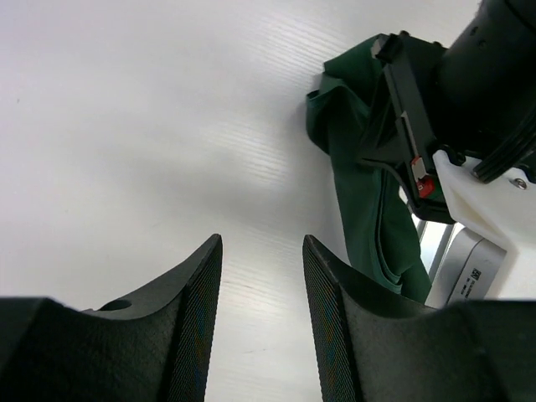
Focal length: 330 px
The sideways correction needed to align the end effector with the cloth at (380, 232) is 7.9cm right.
